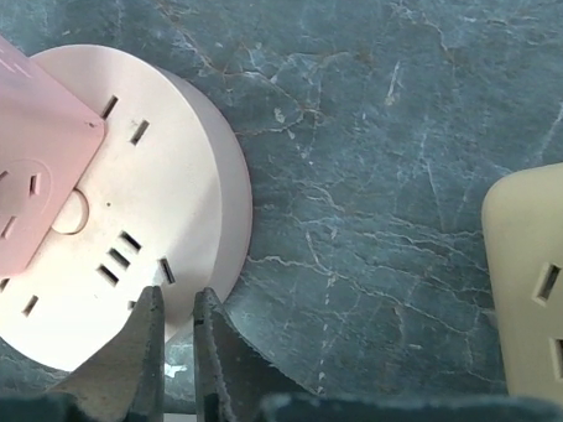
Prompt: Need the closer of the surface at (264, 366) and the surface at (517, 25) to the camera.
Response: In this photo, of the surface at (264, 366) and the surface at (517, 25), the one closer to the camera is the surface at (264, 366).

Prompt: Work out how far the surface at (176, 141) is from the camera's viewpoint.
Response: The distance between the lens and the surface at (176, 141) is 14.7 cm.

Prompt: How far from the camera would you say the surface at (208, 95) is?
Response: The surface at (208, 95) lies at roughly 17.5 cm from the camera.

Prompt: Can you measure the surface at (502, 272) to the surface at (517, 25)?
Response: The Euclidean distance from the surface at (502, 272) to the surface at (517, 25) measures 7.5 cm.

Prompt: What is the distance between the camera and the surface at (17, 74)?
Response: From the lens, the surface at (17, 74) is about 13.0 cm away.

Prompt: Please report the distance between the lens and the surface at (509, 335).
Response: The distance between the lens and the surface at (509, 335) is 11.7 cm.

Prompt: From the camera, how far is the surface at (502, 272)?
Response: Along the camera's viewing axis, the surface at (502, 272) is 11.6 cm out.

